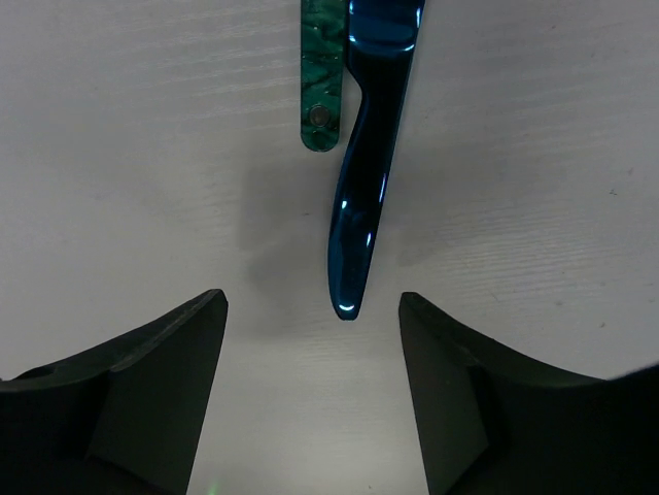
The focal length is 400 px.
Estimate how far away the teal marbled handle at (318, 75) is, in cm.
11.7
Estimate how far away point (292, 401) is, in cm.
22.0
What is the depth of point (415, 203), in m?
0.141
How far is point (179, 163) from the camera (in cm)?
13.7
